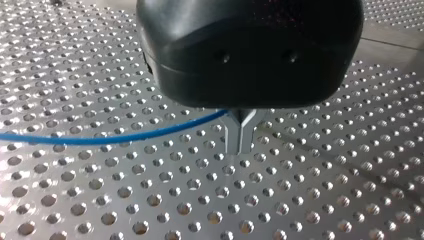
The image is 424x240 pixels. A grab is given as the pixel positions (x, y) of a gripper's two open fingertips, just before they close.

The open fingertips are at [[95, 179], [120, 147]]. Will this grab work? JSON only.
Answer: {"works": true}

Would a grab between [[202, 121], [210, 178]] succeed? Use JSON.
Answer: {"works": false, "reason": "off_balance"}

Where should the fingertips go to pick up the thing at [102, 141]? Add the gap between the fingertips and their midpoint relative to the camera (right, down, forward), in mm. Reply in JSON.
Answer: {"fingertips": [[100, 179], [119, 148]], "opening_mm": 28, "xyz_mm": [-69, 22, 201]}

